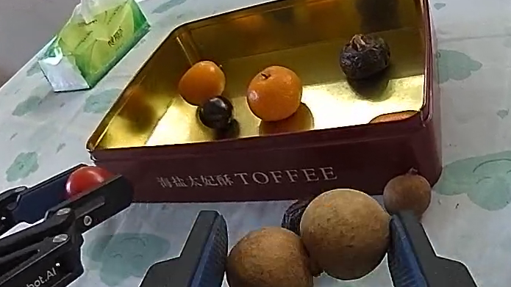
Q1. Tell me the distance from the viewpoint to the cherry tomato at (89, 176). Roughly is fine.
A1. About 22 centimeters

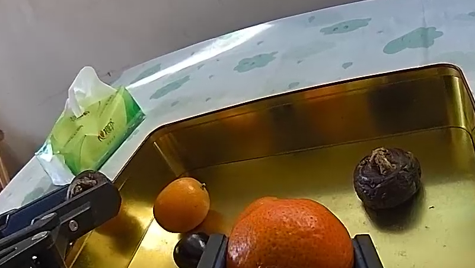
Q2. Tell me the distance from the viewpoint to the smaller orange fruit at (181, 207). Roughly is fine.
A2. About 23 centimeters

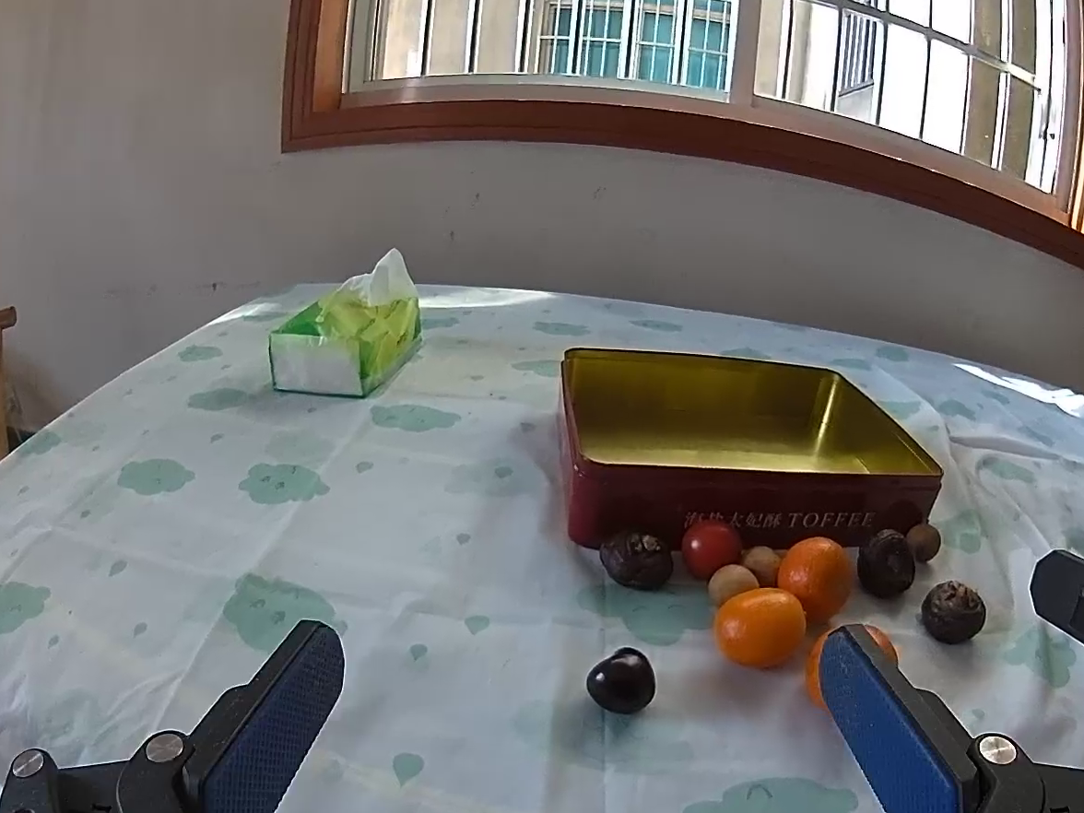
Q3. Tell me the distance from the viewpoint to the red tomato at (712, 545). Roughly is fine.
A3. About 27 centimeters

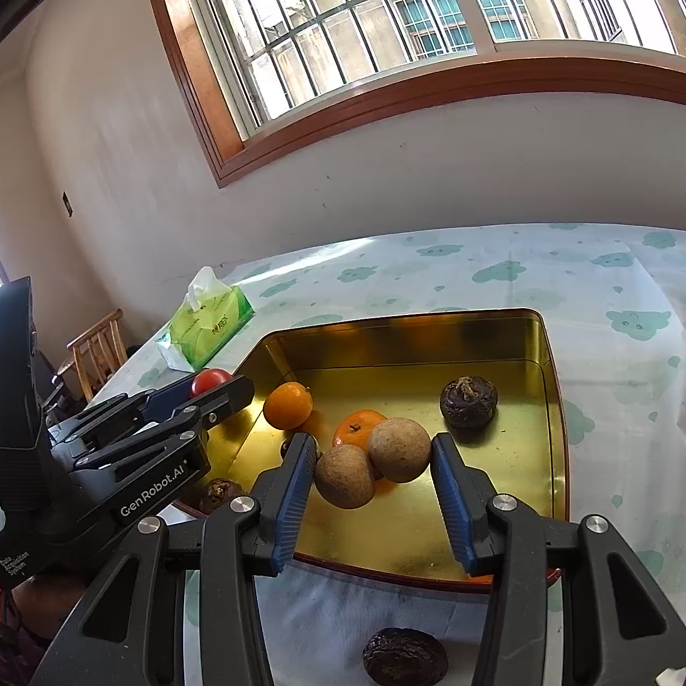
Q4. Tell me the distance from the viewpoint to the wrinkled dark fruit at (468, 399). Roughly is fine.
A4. About 19 centimeters

